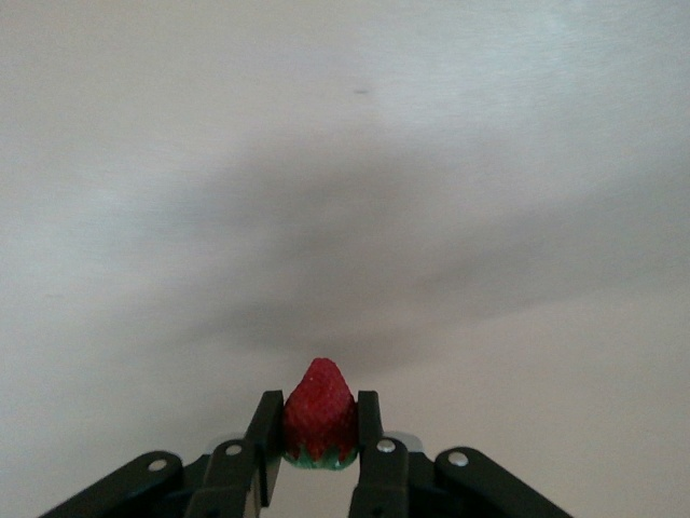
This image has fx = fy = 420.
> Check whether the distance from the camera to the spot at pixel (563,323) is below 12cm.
nope
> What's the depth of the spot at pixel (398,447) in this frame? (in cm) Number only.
11.6
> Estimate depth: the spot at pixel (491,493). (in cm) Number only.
9.5
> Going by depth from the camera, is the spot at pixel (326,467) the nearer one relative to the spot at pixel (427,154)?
yep
